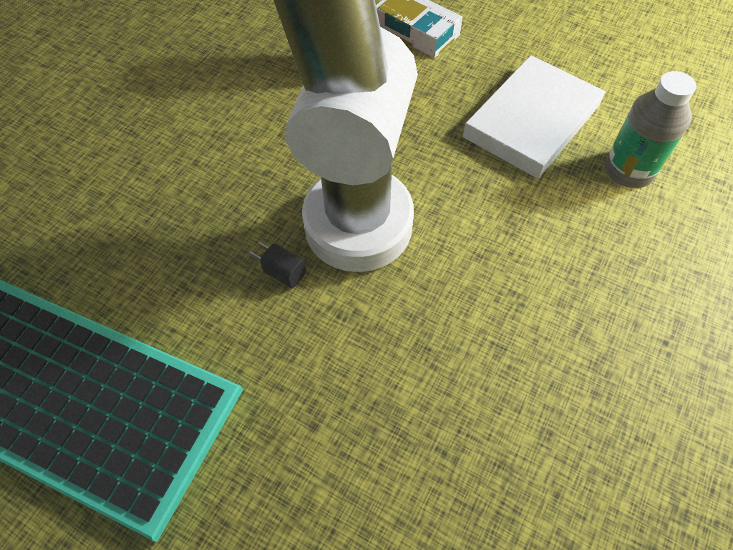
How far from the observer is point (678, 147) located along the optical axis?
2.100 ft

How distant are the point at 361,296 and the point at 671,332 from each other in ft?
0.92

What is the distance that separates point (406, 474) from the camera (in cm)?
47.6

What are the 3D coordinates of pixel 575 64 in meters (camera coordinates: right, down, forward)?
(0.246, -0.248, 0.706)

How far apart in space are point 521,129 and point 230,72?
0.34 m

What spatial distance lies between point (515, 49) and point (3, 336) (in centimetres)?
62.5

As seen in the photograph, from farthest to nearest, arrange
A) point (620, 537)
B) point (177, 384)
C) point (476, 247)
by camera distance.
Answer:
point (476, 247), point (177, 384), point (620, 537)

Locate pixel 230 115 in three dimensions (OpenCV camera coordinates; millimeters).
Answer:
(-153, -178, 671)

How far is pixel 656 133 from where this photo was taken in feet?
1.80

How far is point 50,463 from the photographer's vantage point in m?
0.47

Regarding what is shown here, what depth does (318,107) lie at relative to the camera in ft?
1.32

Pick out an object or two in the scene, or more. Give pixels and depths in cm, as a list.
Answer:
- box [533, 115]: 63.6 cm
- charger [281, 264]: 54.1 cm

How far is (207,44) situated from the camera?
28.76 inches

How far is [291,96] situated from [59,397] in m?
0.40

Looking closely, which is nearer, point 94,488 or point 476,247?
point 94,488

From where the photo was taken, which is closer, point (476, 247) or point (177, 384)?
point (177, 384)

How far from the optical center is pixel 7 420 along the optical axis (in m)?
0.49

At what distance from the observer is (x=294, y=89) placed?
0.69 m
